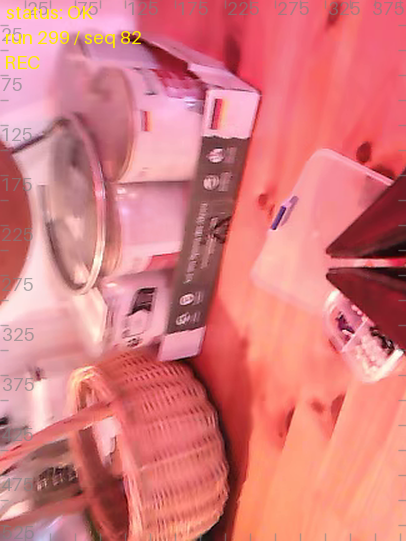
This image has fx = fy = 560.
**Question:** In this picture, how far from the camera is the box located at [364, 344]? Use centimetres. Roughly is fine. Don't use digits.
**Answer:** forty centimetres

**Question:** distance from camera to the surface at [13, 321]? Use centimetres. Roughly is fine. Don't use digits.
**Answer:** eighty-two centimetres

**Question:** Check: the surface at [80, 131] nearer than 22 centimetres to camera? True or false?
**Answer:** false

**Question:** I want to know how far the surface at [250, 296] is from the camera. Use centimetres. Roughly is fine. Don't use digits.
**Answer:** fifty-four centimetres

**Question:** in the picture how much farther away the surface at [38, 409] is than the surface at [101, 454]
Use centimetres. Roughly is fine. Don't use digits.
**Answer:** thirteen centimetres

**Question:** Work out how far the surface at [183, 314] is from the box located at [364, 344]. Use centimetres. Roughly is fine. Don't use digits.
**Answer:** twenty-three centimetres

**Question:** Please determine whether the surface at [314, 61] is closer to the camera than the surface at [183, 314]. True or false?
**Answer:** true

